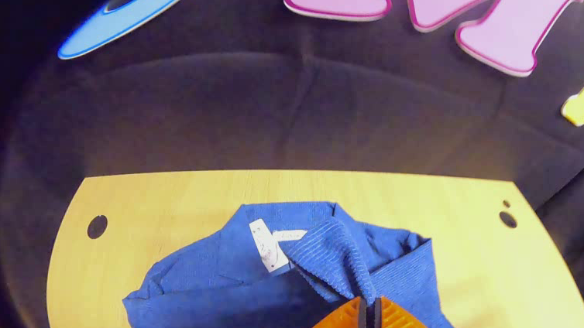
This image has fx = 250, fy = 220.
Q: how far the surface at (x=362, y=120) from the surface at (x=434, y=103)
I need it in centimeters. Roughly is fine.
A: 12 cm
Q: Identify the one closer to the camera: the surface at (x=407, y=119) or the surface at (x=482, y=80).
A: the surface at (x=482, y=80)
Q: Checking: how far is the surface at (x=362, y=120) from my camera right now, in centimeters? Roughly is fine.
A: 37 cm
